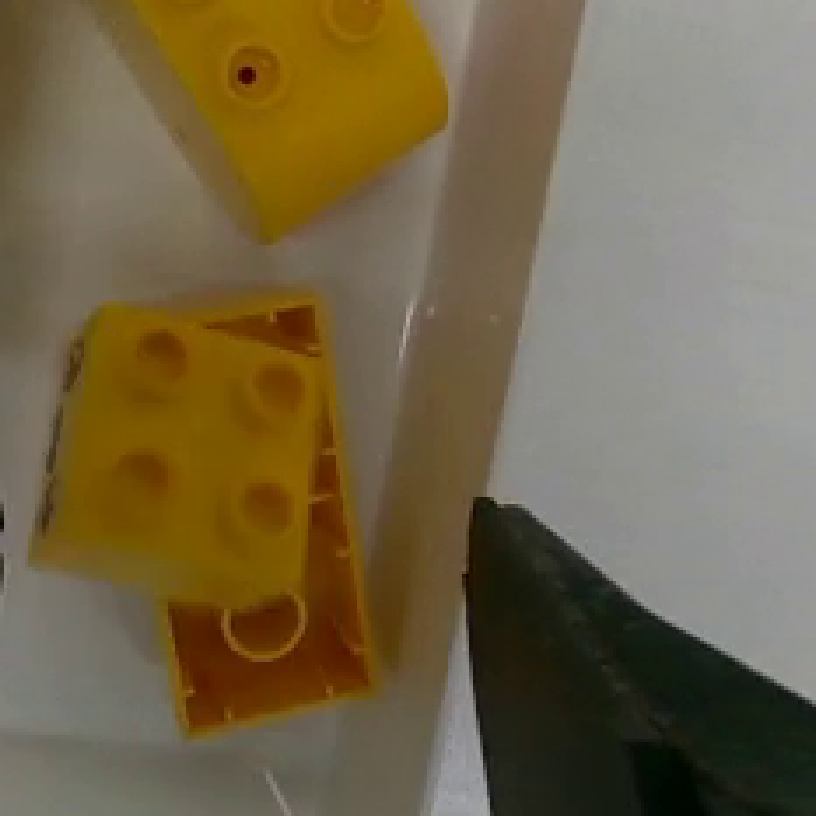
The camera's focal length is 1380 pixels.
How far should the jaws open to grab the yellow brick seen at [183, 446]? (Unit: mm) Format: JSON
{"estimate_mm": 38}
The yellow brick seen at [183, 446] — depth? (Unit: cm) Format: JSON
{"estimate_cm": 20.1}
